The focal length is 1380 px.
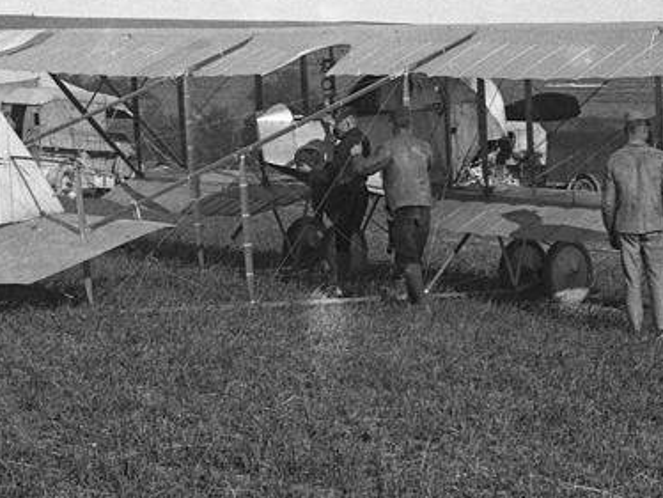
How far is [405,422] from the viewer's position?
7.87 meters

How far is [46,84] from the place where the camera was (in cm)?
3176

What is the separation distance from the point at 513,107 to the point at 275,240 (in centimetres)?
364

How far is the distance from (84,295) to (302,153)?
451 cm

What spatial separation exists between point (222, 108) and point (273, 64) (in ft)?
14.6

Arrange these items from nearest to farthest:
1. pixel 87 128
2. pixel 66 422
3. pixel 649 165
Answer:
pixel 66 422
pixel 649 165
pixel 87 128

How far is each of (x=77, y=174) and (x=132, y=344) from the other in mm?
2296

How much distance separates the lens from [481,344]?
10.4 meters

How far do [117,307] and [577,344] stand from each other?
398 cm

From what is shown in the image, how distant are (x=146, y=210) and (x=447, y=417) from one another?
789 centimetres

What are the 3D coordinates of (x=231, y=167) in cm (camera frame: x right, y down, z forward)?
(-129, -105, 1784)

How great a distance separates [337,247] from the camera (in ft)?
43.9

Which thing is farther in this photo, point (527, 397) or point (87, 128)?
point (87, 128)

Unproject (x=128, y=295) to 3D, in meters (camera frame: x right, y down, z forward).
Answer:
(-1.83, 0.42, 12.54)

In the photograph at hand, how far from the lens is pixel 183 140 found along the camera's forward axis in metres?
19.0

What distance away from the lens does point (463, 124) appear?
17174 mm

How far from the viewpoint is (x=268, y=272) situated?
14700mm

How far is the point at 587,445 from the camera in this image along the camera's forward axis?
7.38 metres

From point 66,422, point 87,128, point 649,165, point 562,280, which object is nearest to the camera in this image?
point 66,422

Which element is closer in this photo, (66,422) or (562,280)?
(66,422)

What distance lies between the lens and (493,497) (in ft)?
21.2

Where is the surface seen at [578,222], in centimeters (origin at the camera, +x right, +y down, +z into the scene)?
(234, -25, 1297)

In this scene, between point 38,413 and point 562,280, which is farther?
point 562,280
